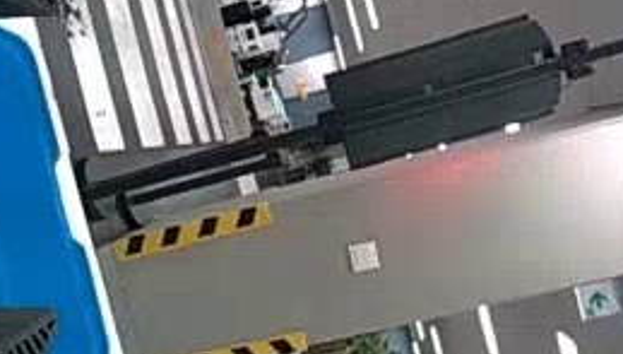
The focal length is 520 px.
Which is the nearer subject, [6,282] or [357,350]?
[6,282]

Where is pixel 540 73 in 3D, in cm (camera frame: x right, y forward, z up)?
(69.4, 168.4, 32.0)

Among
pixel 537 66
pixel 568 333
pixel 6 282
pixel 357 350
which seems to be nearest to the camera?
pixel 6 282

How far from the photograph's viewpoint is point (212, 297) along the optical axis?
8.211 feet

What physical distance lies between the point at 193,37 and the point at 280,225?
4.436 meters

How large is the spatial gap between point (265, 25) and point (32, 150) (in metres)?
10.127

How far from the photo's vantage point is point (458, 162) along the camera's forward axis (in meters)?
2.479

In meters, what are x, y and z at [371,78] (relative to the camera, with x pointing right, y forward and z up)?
(0.194, 1.768, 0.331)

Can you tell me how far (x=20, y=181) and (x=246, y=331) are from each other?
2.184 m

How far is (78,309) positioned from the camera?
1.540 feet

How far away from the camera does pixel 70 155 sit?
2300mm

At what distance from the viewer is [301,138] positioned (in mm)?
1701

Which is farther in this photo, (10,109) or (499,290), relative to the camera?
(499,290)

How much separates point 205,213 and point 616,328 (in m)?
2.841

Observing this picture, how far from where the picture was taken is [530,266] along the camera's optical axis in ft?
8.211

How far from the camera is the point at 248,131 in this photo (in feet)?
27.936

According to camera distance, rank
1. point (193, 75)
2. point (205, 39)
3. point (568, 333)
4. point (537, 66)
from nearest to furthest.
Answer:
point (537, 66) < point (568, 333) < point (193, 75) < point (205, 39)

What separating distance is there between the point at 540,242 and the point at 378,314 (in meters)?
0.794

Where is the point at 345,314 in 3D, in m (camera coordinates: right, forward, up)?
(0.148, 2.514, -0.643)

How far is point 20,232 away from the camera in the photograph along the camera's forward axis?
0.458 m

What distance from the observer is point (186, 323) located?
2508mm

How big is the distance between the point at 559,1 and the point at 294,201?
2126 mm

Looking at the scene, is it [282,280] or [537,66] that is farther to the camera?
[282,280]
